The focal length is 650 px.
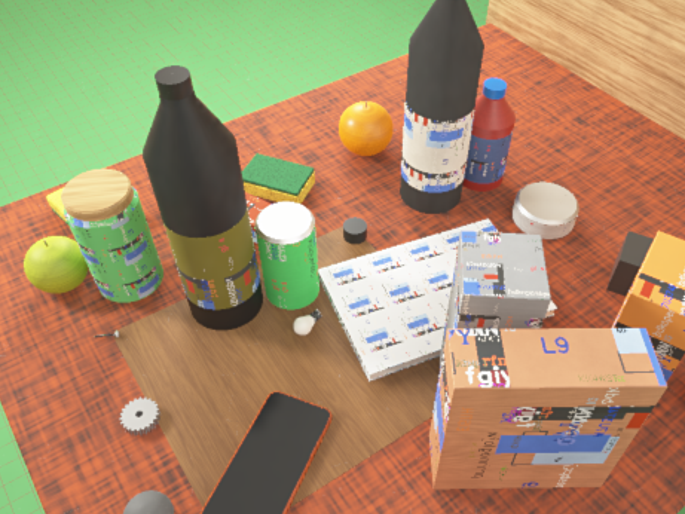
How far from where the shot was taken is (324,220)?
89.7cm

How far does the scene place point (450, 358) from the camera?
1.690 ft

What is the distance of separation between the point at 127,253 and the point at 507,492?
1.579ft

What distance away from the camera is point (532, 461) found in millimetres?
588

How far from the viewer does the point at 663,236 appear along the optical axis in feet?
2.058

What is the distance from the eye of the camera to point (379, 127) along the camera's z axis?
0.939 meters

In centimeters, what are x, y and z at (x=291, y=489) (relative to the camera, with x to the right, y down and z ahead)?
(-4.8, 22.5, 63.0)

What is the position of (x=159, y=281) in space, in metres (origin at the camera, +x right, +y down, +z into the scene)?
(-0.223, 0.030, 0.814)

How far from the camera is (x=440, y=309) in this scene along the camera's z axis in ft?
2.522

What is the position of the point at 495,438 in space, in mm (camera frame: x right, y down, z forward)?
(134, 158, 556)

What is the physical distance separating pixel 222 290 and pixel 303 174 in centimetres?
26.4

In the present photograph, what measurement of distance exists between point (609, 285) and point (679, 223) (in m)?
0.179

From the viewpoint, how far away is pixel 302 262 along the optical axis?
2.399 ft

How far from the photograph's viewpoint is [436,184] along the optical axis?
2.830ft

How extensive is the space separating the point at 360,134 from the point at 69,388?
502 mm

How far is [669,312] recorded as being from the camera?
0.569m
